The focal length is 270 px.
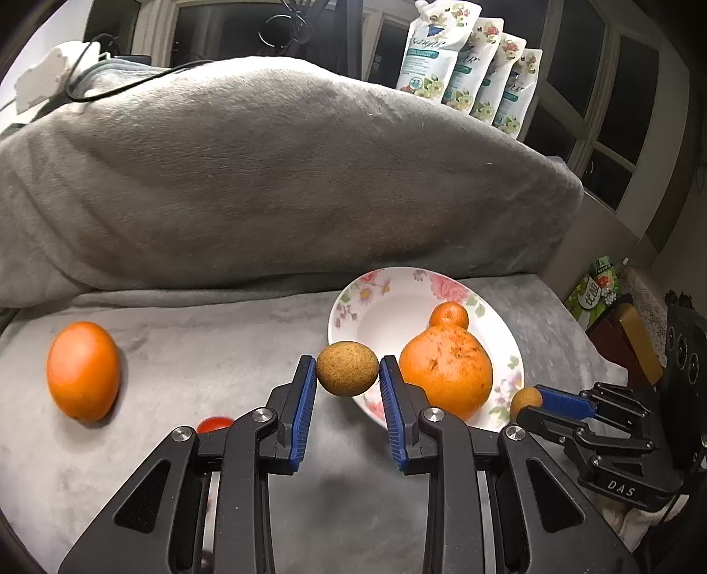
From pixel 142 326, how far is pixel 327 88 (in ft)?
0.787

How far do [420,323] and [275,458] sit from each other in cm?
20.8

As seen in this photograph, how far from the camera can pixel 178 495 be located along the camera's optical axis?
0.139 feet

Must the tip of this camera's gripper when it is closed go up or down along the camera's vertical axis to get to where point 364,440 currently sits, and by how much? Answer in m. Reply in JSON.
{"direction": "down", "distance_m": 0.068}

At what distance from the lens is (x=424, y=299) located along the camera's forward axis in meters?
0.264

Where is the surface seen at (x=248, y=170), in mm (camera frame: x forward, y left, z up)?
(157, 66, 81)

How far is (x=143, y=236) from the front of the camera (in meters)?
0.162

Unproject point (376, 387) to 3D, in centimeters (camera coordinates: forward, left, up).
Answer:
(18.6, -2.0, -6.8)

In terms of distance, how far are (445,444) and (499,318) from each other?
22.2cm

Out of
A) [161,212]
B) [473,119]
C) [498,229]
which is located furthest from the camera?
[498,229]

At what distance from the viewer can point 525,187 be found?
10.17 inches

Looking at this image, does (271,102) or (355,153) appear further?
(355,153)

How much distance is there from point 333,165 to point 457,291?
0.581ft

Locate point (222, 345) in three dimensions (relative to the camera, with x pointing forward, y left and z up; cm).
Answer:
(19.9, 10.1, -4.2)

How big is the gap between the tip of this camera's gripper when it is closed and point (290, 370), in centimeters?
8.4

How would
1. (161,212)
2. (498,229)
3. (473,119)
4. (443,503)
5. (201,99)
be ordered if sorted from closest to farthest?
(443,503) < (201,99) < (161,212) < (473,119) < (498,229)

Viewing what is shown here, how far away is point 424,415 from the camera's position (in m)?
0.076

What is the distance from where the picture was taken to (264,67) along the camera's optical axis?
12.9 cm

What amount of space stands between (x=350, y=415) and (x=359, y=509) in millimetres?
70

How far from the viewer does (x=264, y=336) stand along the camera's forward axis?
21.5 centimetres

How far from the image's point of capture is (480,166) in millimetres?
221

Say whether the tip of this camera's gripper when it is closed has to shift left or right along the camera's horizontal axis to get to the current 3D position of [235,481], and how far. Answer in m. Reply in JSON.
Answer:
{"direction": "left", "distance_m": 0.027}

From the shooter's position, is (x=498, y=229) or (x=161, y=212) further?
(x=498, y=229)

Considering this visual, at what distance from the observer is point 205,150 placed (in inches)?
5.40

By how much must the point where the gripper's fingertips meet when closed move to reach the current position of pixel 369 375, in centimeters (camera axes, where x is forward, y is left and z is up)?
(-1.9, -0.9, 0.0)

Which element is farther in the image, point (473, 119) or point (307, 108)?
point (473, 119)

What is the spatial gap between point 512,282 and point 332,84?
0.358 metres
